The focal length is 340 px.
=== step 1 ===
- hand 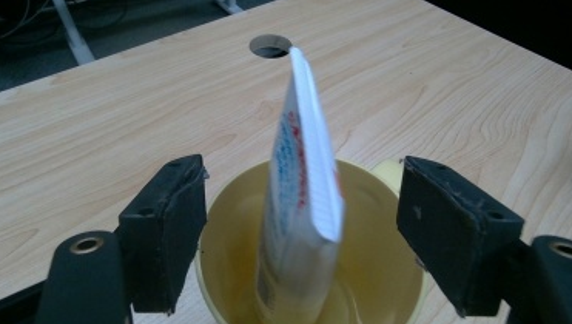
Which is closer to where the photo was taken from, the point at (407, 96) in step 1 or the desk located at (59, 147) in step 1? The desk located at (59, 147) in step 1
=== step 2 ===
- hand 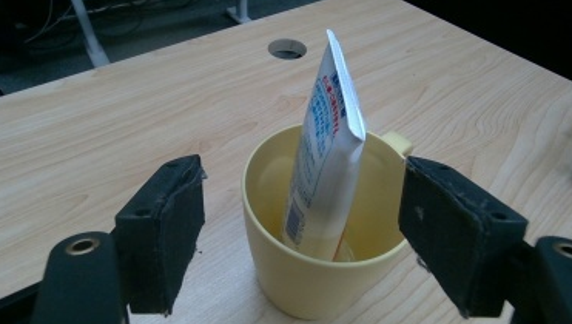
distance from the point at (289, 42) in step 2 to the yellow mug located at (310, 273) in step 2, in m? Approximately 0.36 m
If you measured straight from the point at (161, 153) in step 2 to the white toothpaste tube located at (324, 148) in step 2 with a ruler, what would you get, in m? Approximately 0.22 m
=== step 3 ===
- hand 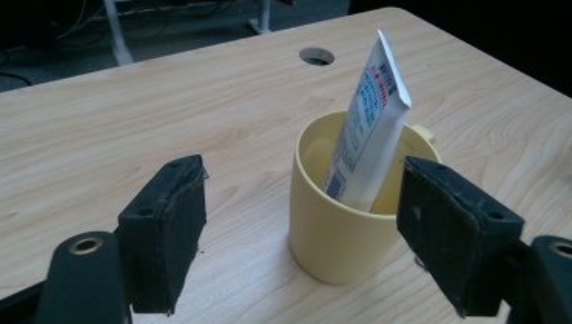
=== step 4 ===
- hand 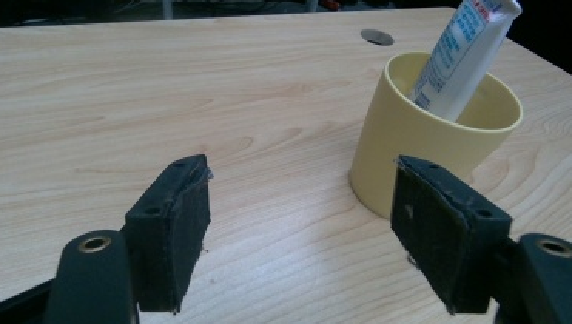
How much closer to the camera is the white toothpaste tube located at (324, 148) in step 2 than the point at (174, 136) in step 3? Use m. 0.21 m
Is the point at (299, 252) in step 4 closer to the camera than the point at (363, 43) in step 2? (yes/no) Yes
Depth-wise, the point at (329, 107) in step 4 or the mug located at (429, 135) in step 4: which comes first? The mug located at (429, 135) in step 4
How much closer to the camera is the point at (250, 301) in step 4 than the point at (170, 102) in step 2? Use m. 0.14 m
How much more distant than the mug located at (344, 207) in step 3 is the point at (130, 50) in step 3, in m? Approximately 1.40 m
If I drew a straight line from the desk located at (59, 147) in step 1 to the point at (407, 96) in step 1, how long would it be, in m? Approximately 0.33 m
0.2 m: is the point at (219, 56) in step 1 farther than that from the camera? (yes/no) Yes
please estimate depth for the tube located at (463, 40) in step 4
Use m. Approximately 0.19 m
